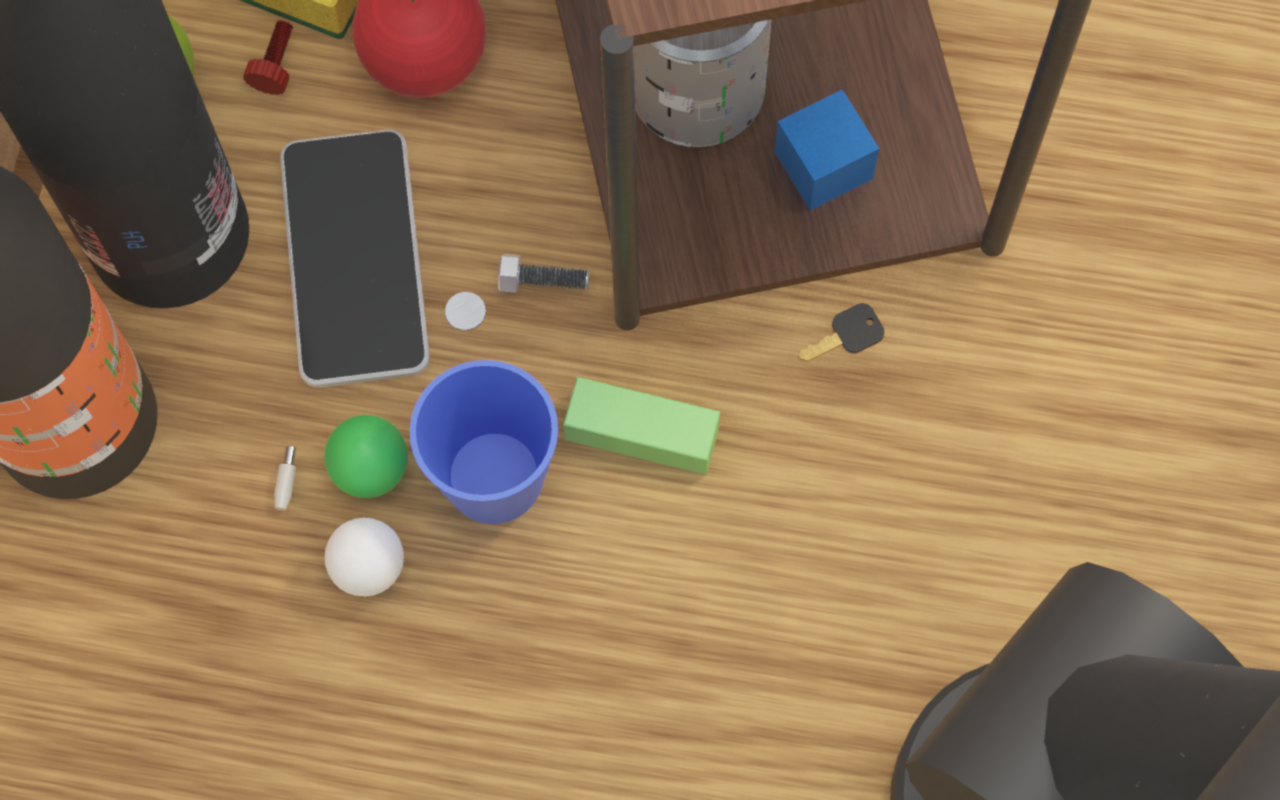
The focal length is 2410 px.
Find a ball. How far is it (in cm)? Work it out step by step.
Position in the image: (364, 557)
Edges: (325, 557), (403, 557)
Size in the image = 403 - 325 = 78 px
Real size ≈ 3.9 cm
Depth = focal length × real size / size in the image = 2410 × 3.9 / 78 = 120.5 cm
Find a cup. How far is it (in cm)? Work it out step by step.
Position in the image: (485, 438)
Edges: (433, 380), (541, 488)
Size in the image = √((541 - 433)² + (488 - 380)²) = 153 px
Real size ≈ 7.6 cm
Depth = focal length × real size / size in the image = 2410 × 7.6 / 153 = 119.7 cm
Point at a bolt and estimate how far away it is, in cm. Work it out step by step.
Position in the image: (537, 275)
Edges: (498, 273), (588, 273)
Size in the image = 588 - 498 = 90 px
Real size ≈ 4.8 cm
Depth = focal length × real size / size in the image = 2410 × 4.8 / 90 = 128.5 cm
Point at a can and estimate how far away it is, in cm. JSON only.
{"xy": [702, 84], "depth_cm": 122.9}
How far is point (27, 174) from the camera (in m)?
2.12
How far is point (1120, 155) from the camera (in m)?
1.31
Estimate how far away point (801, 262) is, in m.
1.28
